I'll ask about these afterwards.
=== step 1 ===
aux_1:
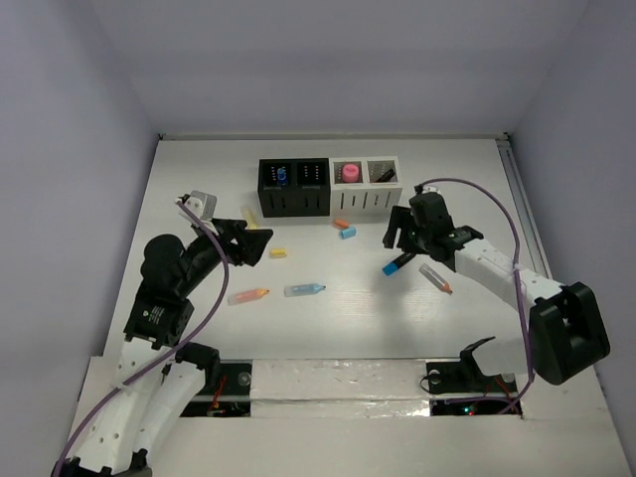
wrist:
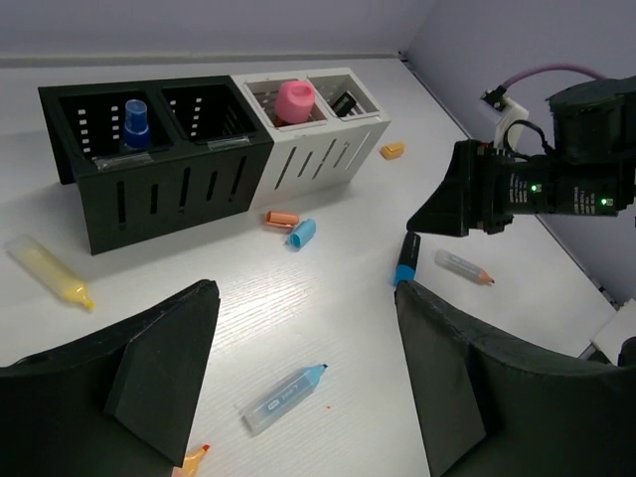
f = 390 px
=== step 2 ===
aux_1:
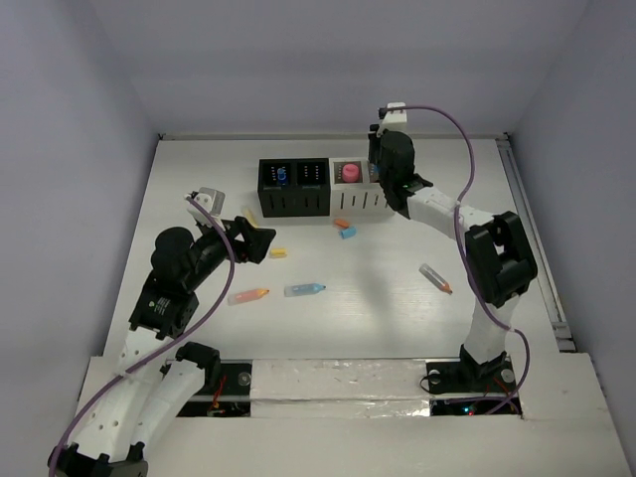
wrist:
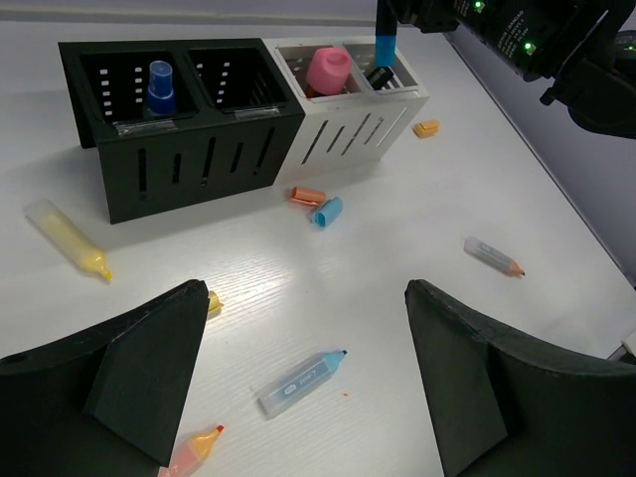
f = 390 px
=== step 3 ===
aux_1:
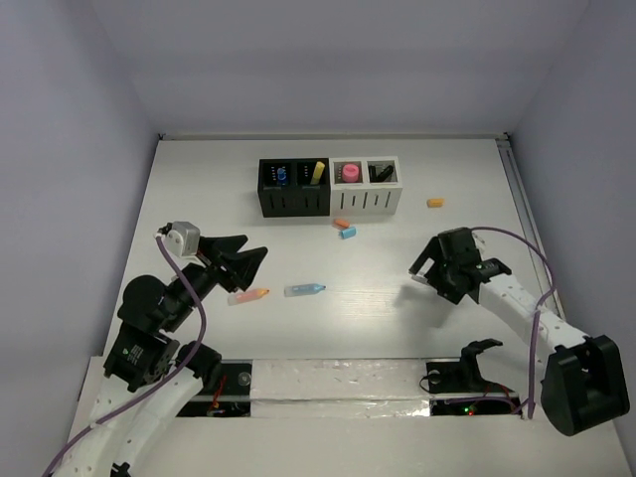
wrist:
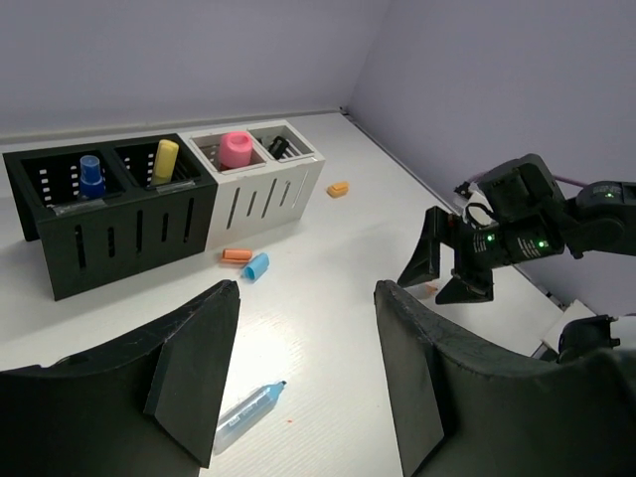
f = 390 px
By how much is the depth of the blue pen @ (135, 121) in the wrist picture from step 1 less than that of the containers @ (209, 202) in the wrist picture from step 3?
14.5 centimeters
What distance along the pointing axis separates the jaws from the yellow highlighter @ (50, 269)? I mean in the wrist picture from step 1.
13.5 centimeters
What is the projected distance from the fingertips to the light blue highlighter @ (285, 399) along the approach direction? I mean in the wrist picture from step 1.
4.2 centimeters
